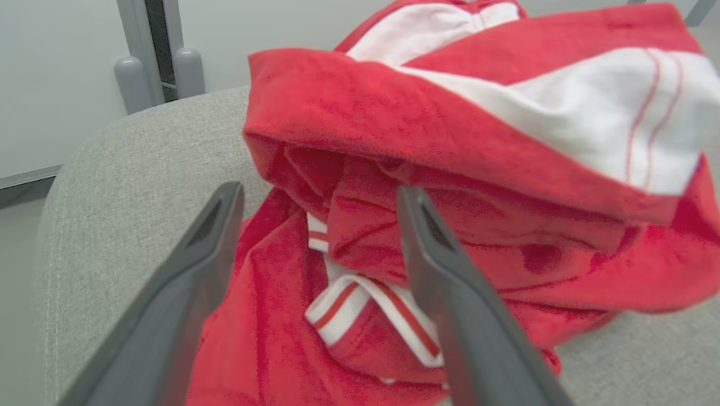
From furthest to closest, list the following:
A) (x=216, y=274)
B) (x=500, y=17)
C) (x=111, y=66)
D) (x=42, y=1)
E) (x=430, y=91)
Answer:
(x=111, y=66)
(x=42, y=1)
(x=500, y=17)
(x=430, y=91)
(x=216, y=274)

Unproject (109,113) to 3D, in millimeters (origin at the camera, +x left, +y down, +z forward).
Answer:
(370, -132, 541)

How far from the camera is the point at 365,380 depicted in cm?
16.0

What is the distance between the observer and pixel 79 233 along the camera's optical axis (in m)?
0.21

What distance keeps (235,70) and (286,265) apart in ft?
1.68

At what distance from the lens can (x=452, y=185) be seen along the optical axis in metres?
0.12

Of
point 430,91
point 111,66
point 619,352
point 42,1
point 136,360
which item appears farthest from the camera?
point 111,66

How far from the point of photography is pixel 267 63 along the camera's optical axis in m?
0.13

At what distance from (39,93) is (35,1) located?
126mm

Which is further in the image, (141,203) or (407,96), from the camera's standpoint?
(141,203)

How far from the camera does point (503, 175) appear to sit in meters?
0.10

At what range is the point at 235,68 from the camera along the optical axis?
594mm

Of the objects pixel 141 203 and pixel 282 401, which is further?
pixel 141 203

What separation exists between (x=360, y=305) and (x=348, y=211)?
0.125 ft

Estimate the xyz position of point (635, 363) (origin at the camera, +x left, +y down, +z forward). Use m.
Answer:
(-0.120, 0.070, 0.183)

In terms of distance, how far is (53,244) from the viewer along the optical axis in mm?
208

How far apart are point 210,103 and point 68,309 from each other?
0.582 ft

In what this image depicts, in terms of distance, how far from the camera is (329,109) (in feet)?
0.35

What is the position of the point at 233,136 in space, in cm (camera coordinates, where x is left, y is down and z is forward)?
(8.7, -4.6, 26.1)

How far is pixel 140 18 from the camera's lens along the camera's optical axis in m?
0.47

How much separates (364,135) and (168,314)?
0.208 ft

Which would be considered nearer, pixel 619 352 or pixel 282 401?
pixel 282 401

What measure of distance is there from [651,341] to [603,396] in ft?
0.14
